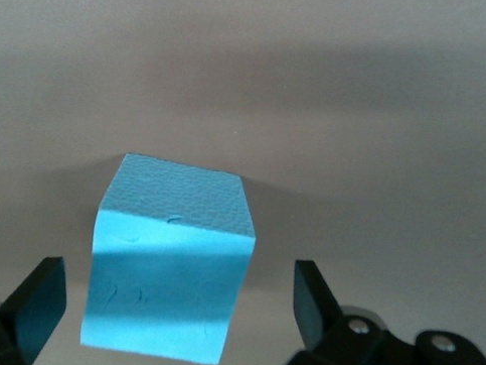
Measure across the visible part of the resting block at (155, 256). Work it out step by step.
Physical size ~ 5.8 cm
Endpoints: (92, 247), (245, 271)
Apparent size = sqrt((245 - 92)**2 + (271 - 247)**2) = 155 px
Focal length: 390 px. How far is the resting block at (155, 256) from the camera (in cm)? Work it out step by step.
Depth = focal length * physical size / apparent size = 390 * 5.8 / 155 = 14.6 cm
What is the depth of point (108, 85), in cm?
18.4
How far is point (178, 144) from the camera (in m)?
0.193
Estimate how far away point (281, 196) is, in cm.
20.2
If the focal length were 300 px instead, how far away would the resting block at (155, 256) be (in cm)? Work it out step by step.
Depth = focal length * physical size / apparent size = 300 * 5.8 / 155 = 11.2 cm
